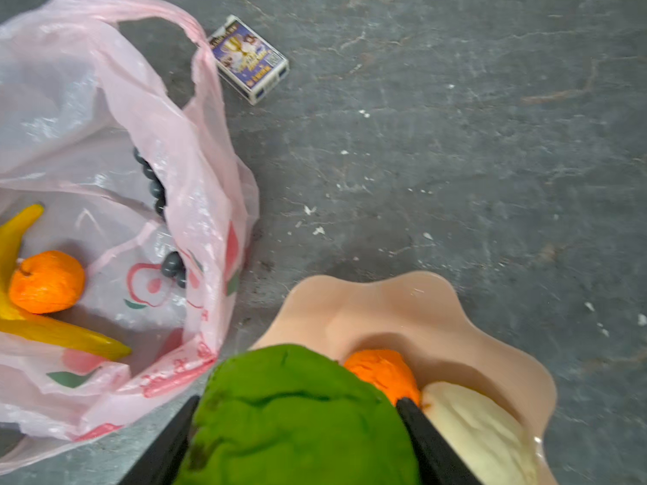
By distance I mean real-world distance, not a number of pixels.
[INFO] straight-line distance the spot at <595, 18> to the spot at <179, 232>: 0.54 metres
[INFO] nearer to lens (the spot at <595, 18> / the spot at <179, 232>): the spot at <179, 232>
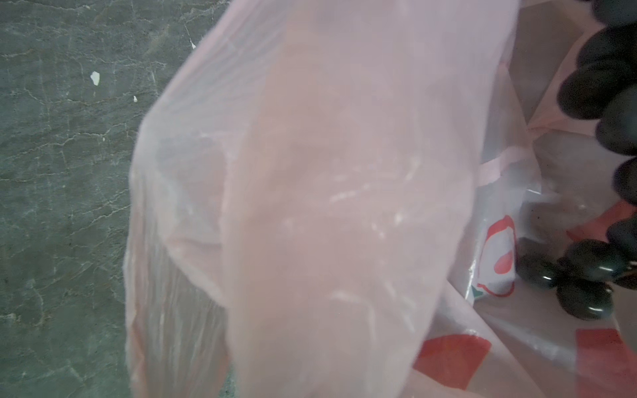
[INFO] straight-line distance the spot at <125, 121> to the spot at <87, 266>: 0.09 metres
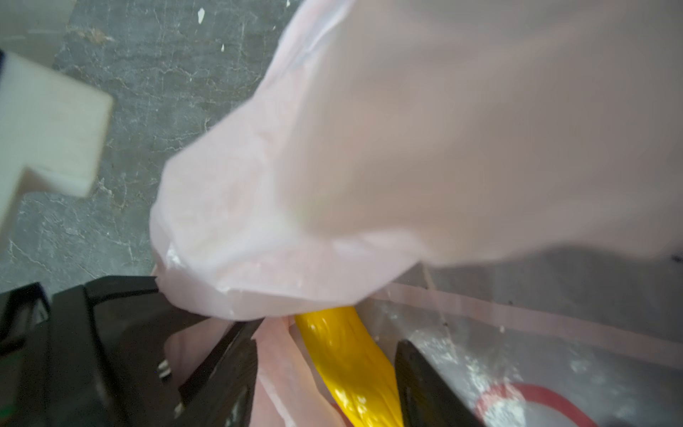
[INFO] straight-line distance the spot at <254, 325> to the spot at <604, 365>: 0.16 metres
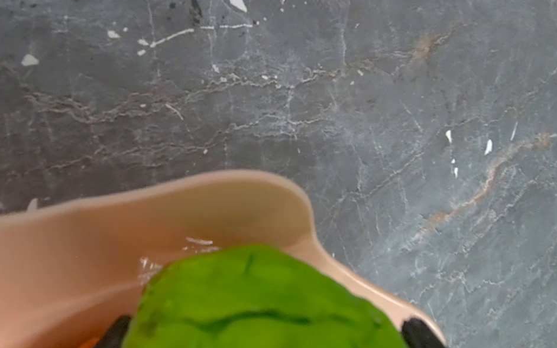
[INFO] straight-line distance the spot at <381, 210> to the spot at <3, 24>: 0.19 metres
